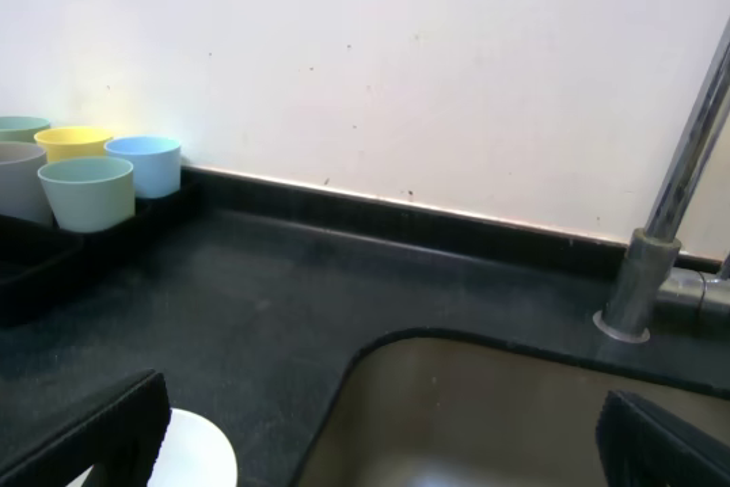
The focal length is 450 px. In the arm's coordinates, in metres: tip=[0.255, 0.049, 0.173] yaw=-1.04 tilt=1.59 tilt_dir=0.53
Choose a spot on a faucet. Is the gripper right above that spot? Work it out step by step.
Faucet: pixel (691, 162)
Spot straight below the gripper: below the picture
Error right in the picture ≈ 0.230 m
Error up in the picture ≈ 0.262 m
Picture right, in the arm's axes = (cos(yaw), sin(yaw)) = (cos(-1.04), sin(-1.04)) = (0.506, -0.862)
Picture up, in the arm's axes = (-sin(yaw), cos(yaw)) = (0.862, 0.506)
Move = error right · picture right + error up · picture up = 0.230 · (0.506, -0.862) + 0.262 · (0.862, 0.506) = (0.342, -0.066) m
New position = tip + move = (0.255, 0.049) + (0.342, -0.066) = (0.597, -0.017) m
Length of the move = √(0.342² + (-0.066)²) = 0.348 m
Lined up (within 0.02 m)? 0.348 ≥ 0.02, so no
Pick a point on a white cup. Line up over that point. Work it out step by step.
White cup: pixel (202, 453)
Spot straight below the gripper: below the picture
Error right in the picture ≈ -0.075 m
Error up in the picture ≈ 0.058 m
Picture right, in the arm's axes = (cos(yaw), sin(yaw)) = (cos(-1.04), sin(-1.04)) = (0.506, -0.862)
Picture up, in the arm's axes = (-sin(yaw), cos(yaw)) = (0.862, 0.506)
Move = error right · picture right + error up · picture up = -0.075 · (0.506, -0.862) + 0.058 · (0.862, 0.506) = (0.012, 0.094) m
New position = tip + move = (0.255, 0.049) + (0.012, 0.094) = (0.267, 0.143) m
Length of the move = √(0.012² + 0.094²) = 0.095 m
Already lined up (within 0.02 m)? 0.095 ≥ 0.02, so no
